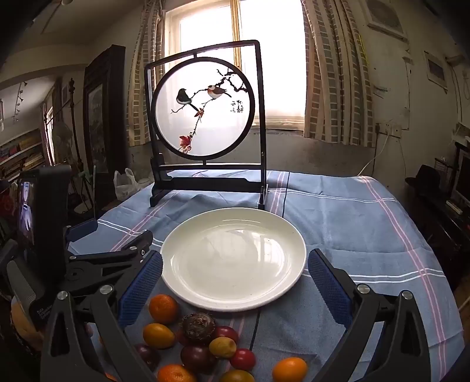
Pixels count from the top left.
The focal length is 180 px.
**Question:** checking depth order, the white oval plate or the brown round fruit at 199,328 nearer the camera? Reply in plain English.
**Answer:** Between the white oval plate and the brown round fruit at 199,328, the lens is nearest to the brown round fruit.

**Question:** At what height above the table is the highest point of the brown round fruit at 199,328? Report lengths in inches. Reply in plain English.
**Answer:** Measured up from the table, the highest point of the brown round fruit at 199,328 is at 1.7 inches.

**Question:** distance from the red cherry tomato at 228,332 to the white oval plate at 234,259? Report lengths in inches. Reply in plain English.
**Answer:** The segment joining the red cherry tomato at 228,332 and the white oval plate at 234,259 has a length of 5.8 inches.

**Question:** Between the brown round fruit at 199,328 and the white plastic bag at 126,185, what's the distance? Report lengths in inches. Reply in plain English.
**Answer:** Measured in 3D, the distance from the brown round fruit at 199,328 to the white plastic bag at 126,185 is 50.3 inches.

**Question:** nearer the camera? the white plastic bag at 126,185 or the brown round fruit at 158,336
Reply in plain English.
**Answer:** Of the two, the white plastic bag at 126,185 and the brown round fruit at 158,336, the one nearest the camera is the brown round fruit.

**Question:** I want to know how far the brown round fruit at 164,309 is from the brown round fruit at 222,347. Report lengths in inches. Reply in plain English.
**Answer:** The 3D distance between the brown round fruit at 164,309 and the brown round fruit at 222,347 comes to 3.8 inches.

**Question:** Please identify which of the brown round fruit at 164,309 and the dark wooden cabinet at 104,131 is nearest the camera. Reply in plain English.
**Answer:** Between the brown round fruit at 164,309 and the dark wooden cabinet at 104,131, the one more in the foreground is the brown round fruit.

